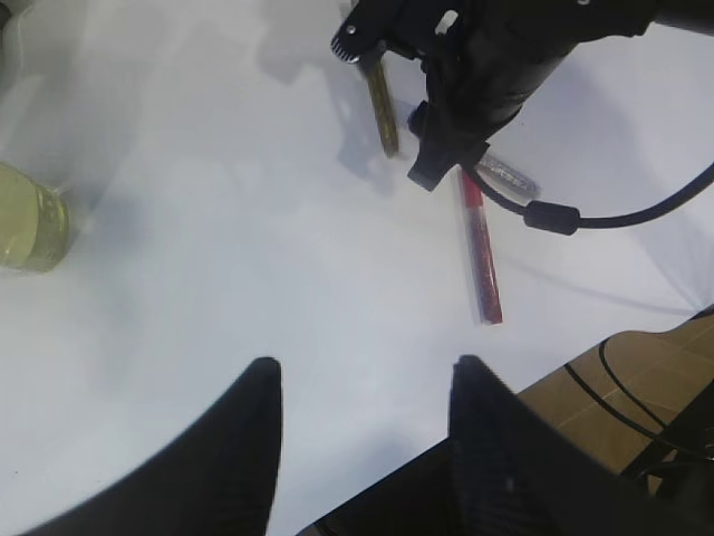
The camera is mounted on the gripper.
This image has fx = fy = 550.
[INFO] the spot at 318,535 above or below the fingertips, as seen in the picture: Below
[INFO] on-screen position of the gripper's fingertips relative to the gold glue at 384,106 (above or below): Below
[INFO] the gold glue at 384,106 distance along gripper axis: 352 mm
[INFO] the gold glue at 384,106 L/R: Right
